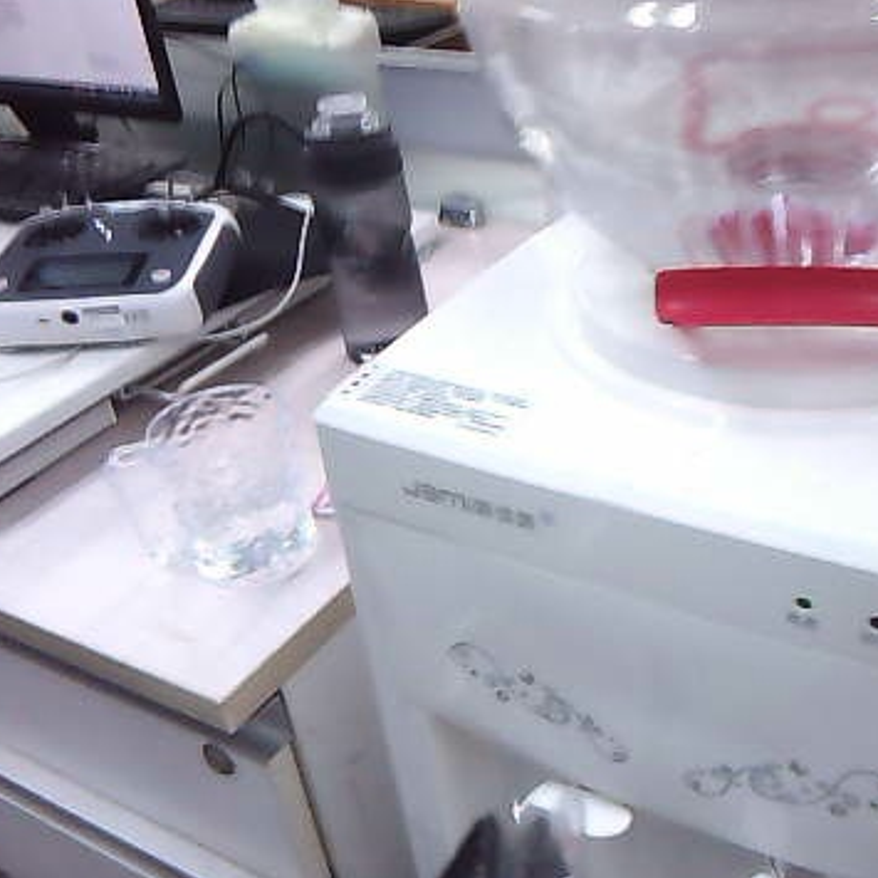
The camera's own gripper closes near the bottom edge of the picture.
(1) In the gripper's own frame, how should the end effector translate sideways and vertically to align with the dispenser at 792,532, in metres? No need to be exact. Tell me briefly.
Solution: The gripper should go 0.06 m right and 0.14 m down.
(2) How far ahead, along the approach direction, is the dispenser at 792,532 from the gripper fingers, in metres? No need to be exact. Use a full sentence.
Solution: Moving straight along its axis, the tool tip reaches the level of the dispenser at 792,532 after 0.22 m.
